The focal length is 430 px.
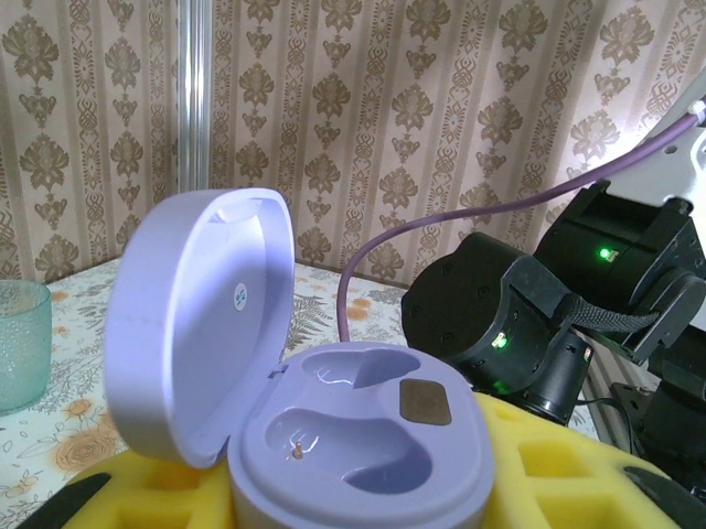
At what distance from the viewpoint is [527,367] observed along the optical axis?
21.0cm

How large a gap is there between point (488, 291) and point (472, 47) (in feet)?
1.907

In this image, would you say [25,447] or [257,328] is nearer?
[257,328]

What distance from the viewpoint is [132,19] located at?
2.102 ft

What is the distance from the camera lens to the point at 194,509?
55 millimetres

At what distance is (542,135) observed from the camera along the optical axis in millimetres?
660

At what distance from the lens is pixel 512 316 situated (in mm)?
197

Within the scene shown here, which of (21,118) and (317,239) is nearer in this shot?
(21,118)

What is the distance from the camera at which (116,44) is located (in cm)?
62.4

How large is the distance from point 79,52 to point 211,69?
24.0 cm

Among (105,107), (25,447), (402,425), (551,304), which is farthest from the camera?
(105,107)

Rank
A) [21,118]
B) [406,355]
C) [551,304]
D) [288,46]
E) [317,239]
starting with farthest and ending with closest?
[317,239] > [288,46] > [21,118] > [551,304] > [406,355]

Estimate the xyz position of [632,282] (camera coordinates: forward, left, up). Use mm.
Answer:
(224, -145, -9)

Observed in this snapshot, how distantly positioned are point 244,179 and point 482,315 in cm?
71.2

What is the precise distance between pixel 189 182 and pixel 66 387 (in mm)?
512

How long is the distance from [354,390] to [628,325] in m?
0.198

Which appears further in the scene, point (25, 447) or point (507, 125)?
point (507, 125)

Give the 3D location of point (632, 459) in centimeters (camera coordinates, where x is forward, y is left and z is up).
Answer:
(6.4, -4.2, -2.9)

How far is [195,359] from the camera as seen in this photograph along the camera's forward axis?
0.068 metres

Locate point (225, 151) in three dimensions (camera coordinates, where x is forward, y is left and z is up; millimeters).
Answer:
(818, 250, 217)

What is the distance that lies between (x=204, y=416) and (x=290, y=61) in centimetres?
76.6

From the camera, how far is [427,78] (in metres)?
0.681

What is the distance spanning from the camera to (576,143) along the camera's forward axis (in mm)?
650
